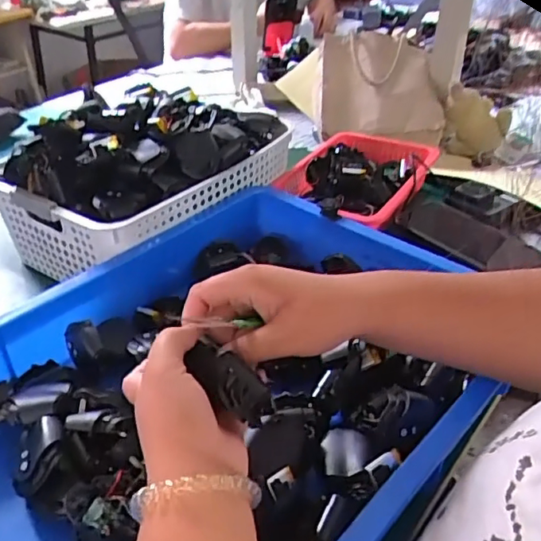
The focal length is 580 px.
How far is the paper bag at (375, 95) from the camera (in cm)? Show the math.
Edges: (320, 107), (443, 107)
Real span ≈ 21.3 cm
Span in pixels = 443 - 320 = 123 px
Depth = focal length * real span / span in pixels = 580 * 21.3 / 123 = 100.4 cm
